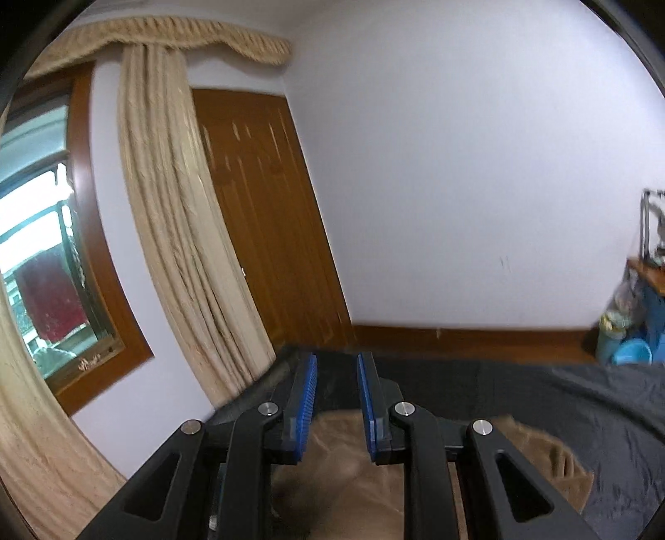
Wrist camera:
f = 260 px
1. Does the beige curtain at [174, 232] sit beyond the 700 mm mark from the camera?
Yes
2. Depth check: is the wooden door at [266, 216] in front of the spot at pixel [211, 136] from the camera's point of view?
No
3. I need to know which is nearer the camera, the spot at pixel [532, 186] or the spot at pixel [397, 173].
spot at pixel [532, 186]
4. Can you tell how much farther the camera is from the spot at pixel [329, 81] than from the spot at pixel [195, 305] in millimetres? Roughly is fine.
203
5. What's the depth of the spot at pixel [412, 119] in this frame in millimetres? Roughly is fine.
1144
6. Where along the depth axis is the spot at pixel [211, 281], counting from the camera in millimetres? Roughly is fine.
1053
